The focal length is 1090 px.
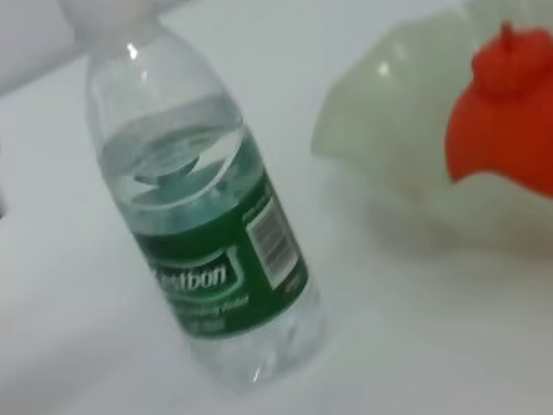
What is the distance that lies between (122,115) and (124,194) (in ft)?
0.100

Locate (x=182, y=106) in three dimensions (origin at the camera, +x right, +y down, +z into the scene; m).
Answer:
(-0.035, -0.037, 0.401)

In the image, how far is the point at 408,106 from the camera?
0.548 m

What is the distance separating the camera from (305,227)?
0.543 m

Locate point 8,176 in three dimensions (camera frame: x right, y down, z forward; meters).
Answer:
(-0.176, -0.021, 0.730)

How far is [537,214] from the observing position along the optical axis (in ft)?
1.369

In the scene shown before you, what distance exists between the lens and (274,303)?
0.435 m

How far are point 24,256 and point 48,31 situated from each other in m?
0.325

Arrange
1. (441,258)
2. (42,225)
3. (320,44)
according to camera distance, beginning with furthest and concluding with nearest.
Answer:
1. (320,44)
2. (42,225)
3. (441,258)

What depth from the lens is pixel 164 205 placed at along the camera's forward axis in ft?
1.335

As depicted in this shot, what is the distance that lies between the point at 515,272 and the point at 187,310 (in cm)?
13.6

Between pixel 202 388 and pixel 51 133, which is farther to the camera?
pixel 51 133

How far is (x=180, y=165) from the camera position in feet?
1.320

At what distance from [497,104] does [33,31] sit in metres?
0.528

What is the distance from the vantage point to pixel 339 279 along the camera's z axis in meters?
0.494

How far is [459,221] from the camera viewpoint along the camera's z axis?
450mm

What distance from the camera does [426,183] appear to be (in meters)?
0.523

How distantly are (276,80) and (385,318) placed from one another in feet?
0.961

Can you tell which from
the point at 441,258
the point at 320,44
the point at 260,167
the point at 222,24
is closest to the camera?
the point at 260,167

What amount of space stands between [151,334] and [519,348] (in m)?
0.177

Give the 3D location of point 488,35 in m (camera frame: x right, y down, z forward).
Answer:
(0.109, -0.089, 0.558)

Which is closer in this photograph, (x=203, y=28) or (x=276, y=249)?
(x=276, y=249)

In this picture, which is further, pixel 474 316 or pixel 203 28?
pixel 203 28
